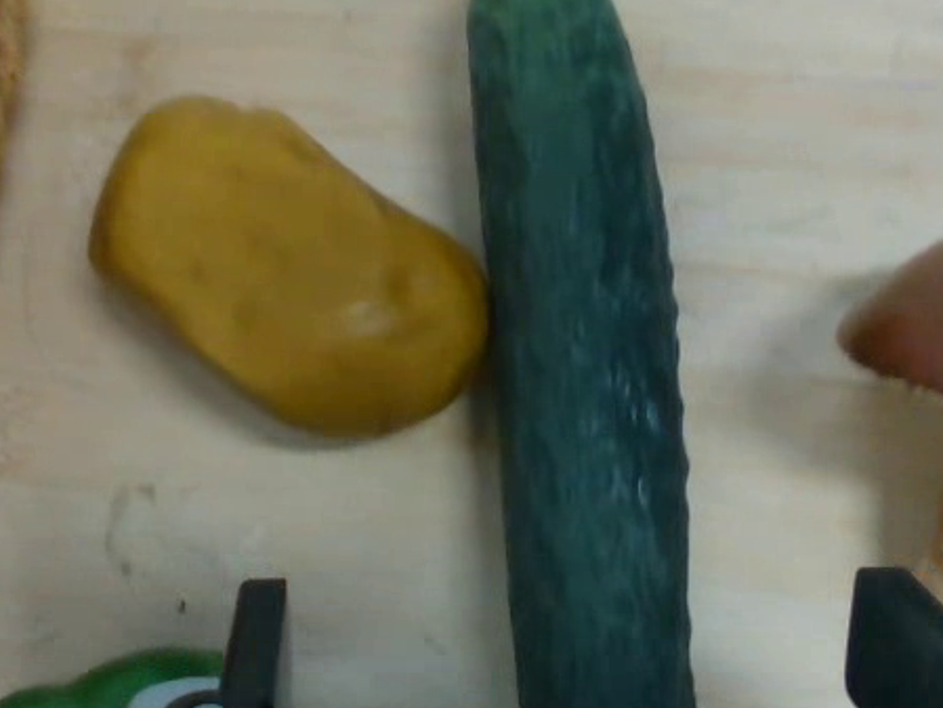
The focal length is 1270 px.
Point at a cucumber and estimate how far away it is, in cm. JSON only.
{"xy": [563, 150], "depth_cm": 24.9}
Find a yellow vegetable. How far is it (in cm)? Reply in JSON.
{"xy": [337, 303], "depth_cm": 24.5}
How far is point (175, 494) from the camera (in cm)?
29.8
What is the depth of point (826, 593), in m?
0.269
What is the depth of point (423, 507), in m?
0.287
